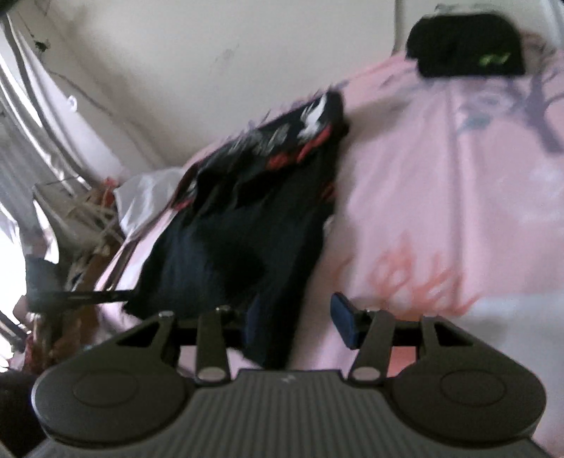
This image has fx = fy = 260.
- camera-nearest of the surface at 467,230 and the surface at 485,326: The surface at 485,326.
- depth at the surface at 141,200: 0.625m.
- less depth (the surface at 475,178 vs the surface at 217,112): The surface at 475,178.
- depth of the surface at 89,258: 0.812m.
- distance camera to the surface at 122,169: 0.868m.
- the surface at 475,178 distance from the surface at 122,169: 1.108m.
